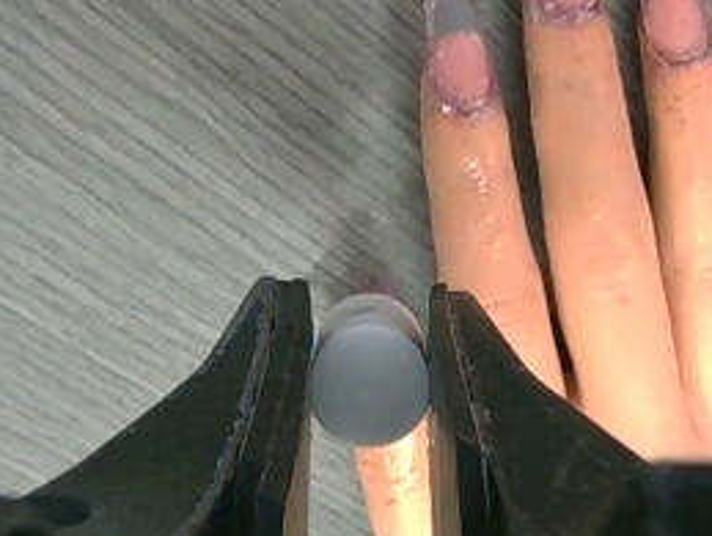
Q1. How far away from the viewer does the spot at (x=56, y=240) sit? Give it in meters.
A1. ~0.185m

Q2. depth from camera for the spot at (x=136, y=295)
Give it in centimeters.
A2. ~19.2cm

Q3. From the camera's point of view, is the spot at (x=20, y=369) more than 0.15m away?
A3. yep

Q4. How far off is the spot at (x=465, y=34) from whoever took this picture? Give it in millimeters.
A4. ~159mm

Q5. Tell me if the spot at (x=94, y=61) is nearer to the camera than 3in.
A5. nope

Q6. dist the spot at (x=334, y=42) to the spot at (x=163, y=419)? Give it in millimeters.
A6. ~91mm

